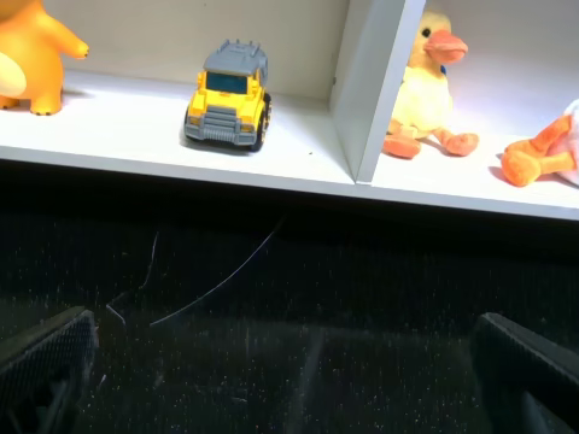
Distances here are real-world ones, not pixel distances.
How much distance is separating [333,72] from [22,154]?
1.066ft

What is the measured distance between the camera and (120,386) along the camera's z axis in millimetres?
235

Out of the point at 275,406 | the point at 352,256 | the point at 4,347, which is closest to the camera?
the point at 4,347

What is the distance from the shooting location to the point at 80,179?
0.414m

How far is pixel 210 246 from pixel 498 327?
0.294 metres

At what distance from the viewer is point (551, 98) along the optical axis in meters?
0.428

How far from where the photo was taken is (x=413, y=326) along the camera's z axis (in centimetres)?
32.0

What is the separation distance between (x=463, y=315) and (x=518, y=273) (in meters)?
0.104

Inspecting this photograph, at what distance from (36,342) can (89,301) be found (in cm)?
23.5

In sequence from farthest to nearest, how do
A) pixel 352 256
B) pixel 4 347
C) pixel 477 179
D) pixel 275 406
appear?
1. pixel 352 256
2. pixel 477 179
3. pixel 275 406
4. pixel 4 347

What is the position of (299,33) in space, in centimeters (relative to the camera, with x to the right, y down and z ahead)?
(1.0, -19.8, 42.3)

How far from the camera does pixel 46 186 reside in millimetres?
394

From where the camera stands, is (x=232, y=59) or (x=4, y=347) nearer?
(x=4, y=347)

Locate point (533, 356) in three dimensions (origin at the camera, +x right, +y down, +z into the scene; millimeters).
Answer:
(48, 27, 80)

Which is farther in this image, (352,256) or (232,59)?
(352,256)

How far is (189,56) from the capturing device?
428mm

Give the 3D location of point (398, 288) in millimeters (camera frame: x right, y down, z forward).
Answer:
(96, 64, 356)

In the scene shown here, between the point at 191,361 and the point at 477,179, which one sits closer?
the point at 191,361

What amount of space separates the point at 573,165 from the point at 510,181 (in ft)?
0.190

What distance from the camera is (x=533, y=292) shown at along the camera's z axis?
383 mm

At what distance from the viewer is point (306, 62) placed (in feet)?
1.444

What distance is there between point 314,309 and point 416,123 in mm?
186

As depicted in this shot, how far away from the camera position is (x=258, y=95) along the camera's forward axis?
304mm
